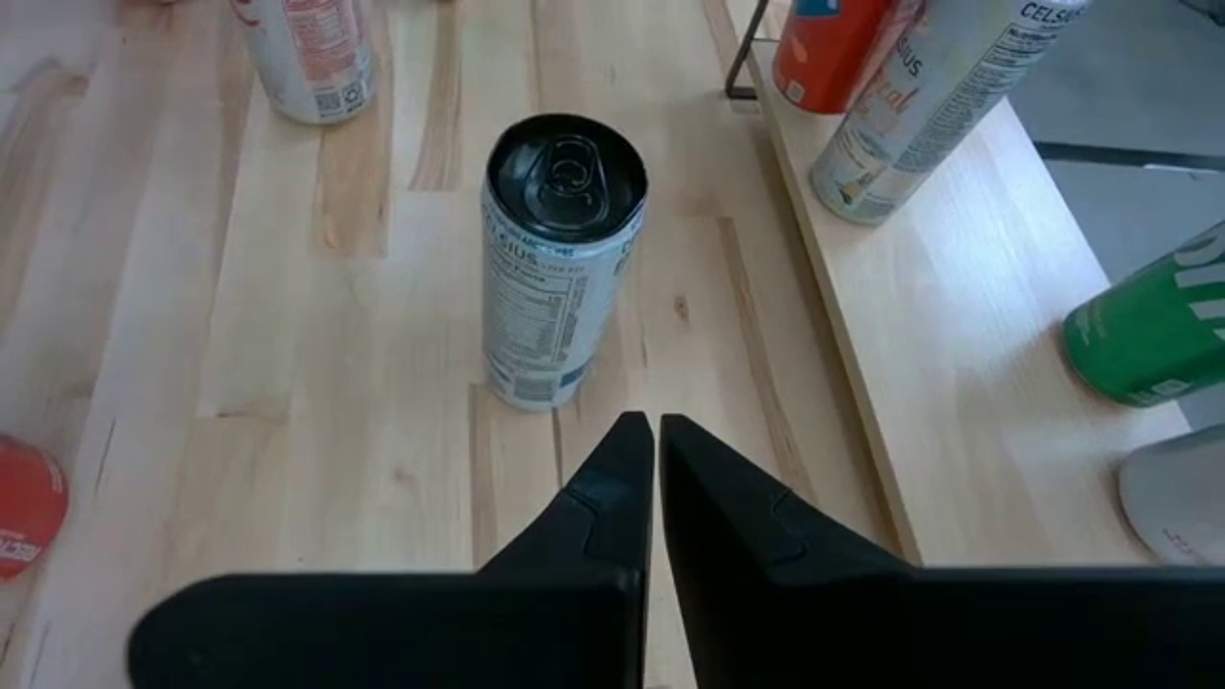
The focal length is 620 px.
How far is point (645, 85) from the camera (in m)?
0.463
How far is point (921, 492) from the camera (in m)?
0.302
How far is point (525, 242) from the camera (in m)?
0.204
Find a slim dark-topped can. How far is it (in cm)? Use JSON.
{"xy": [563, 198], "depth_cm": 20.5}
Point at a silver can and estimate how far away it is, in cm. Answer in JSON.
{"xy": [971, 44], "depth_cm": 26.6}
